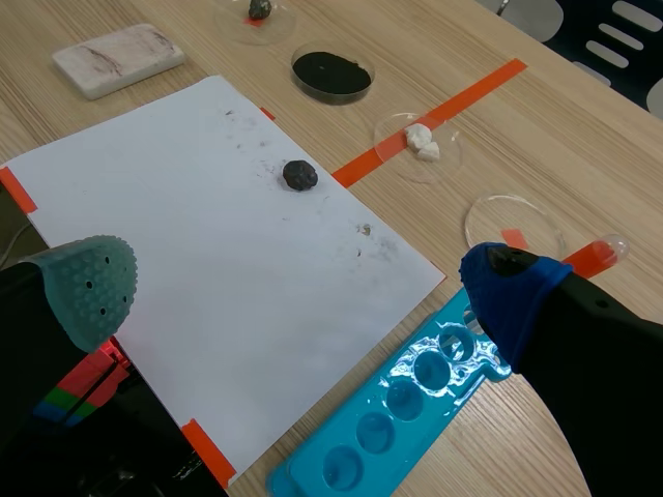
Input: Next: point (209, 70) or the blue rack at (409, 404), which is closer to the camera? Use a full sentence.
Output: Looking at point (209, 70) and the blue rack at (409, 404), what sits nearer the lens is the blue rack at (409, 404).
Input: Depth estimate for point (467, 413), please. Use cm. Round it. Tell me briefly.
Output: Along the camera's viewing axis, point (467, 413) is 28 cm out.
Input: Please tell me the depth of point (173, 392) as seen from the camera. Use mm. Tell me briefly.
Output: The range from the camera to point (173, 392) is 256 mm.
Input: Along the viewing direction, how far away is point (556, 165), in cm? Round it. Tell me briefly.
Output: Point (556, 165) is at a depth of 41 cm.
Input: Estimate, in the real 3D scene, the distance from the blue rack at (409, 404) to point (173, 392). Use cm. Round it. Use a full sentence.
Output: From the blue rack at (409, 404) to point (173, 392) it is 15 cm.
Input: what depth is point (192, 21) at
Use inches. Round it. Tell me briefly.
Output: Point (192, 21) appears at a camera distance of 18 in.
